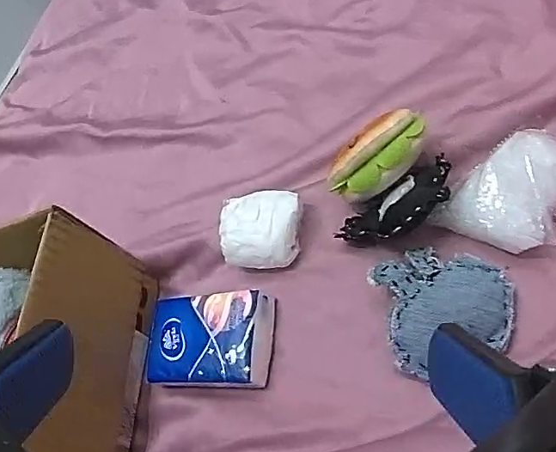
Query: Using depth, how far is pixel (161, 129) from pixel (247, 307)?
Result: approximately 8.4 in
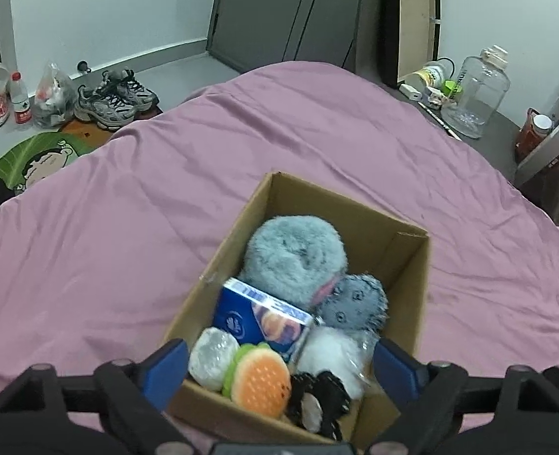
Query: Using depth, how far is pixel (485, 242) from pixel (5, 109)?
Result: approximately 55.5 in
